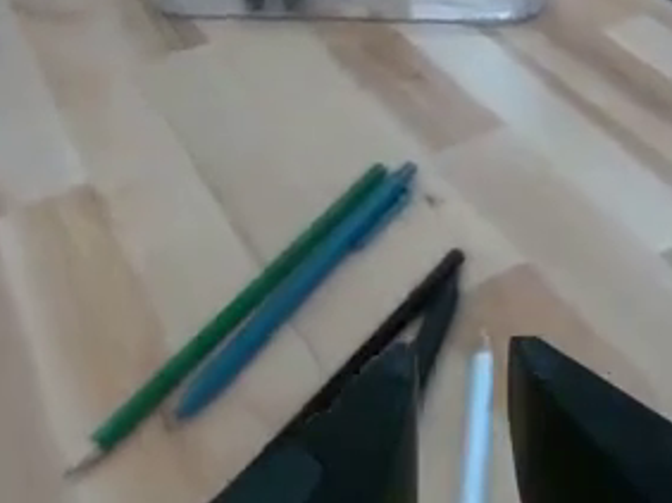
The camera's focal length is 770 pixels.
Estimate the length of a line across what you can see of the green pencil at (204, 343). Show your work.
Real size ≈ 17.0 cm
Edges: (67, 475), (384, 172)
Apparent size = √((384 − 67)² + (475 − 172)²) = 439 px
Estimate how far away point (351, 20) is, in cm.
44.1
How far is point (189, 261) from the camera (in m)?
0.315
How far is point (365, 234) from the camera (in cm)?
31.7
